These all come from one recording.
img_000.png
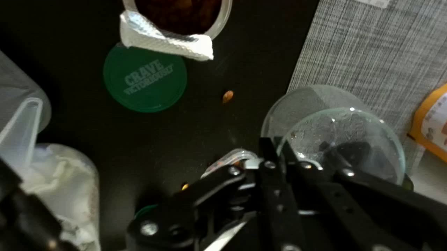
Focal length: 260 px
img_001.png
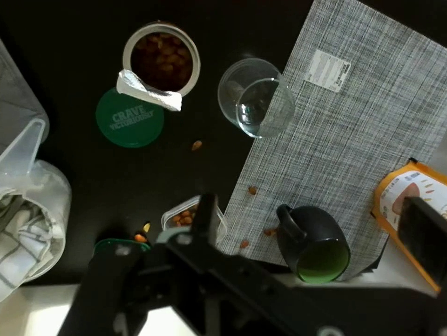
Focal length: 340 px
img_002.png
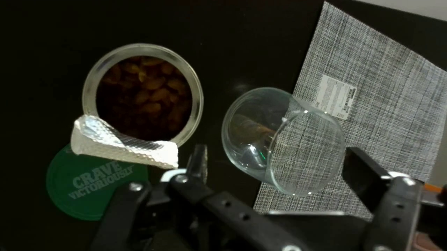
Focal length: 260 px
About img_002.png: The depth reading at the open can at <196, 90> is 20.1 centimeters.
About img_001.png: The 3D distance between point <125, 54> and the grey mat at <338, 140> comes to 33.9 centimeters.
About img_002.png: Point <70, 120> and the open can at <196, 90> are 12.2 centimeters apart.
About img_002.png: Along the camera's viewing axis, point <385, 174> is 12.6 centimeters out.
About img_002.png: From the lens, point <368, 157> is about 14.0 centimeters away.
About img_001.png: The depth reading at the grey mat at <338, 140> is 53.6 centimeters.
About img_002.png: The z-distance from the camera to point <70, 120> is 22.9 centimeters.
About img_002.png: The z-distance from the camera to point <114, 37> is 22.7 centimeters.
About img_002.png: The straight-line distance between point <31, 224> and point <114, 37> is 18.9 centimeters.
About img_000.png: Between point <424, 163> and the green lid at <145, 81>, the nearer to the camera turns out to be the green lid at <145, 81>.
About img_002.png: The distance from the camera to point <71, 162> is 23.6 centimeters.
